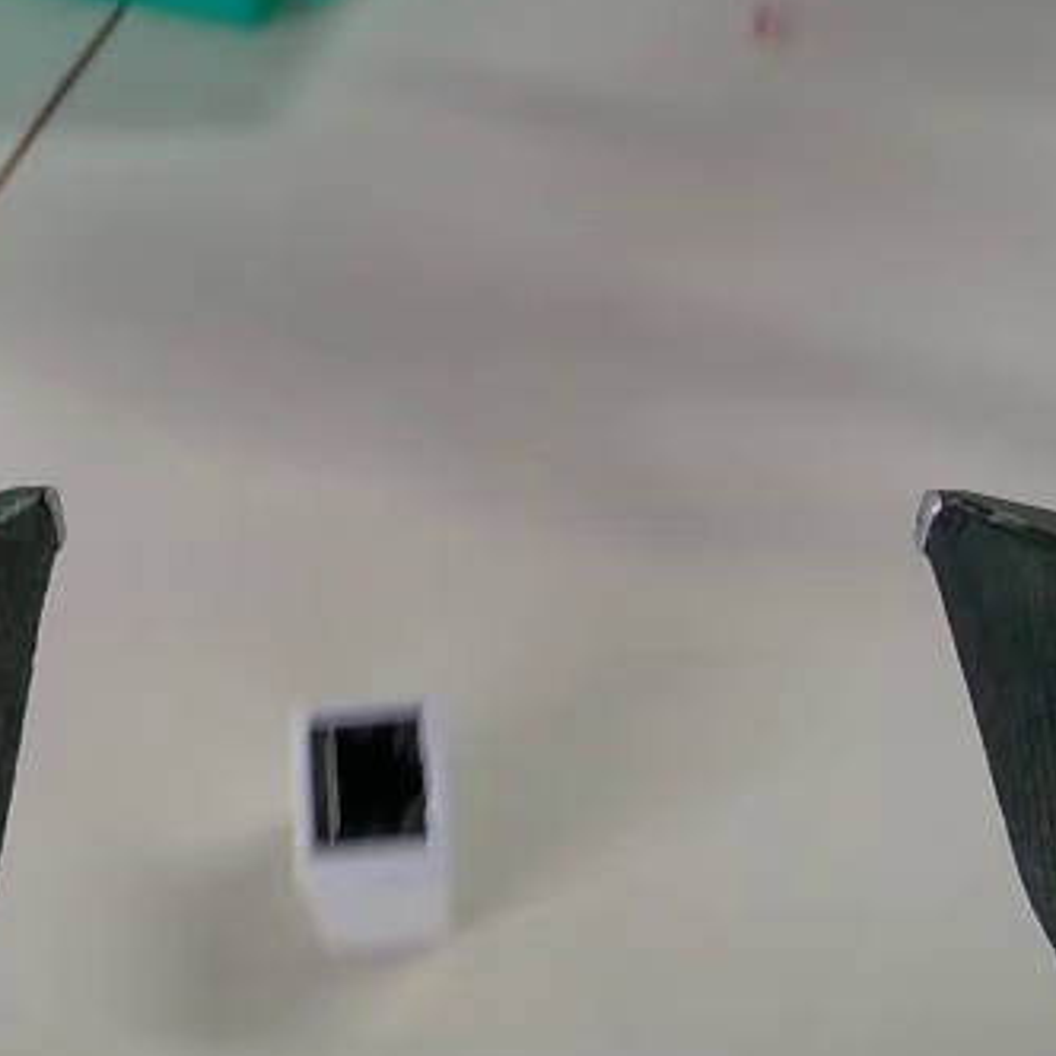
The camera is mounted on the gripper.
Quick check: width of the white coupler? Answer: 1.6cm
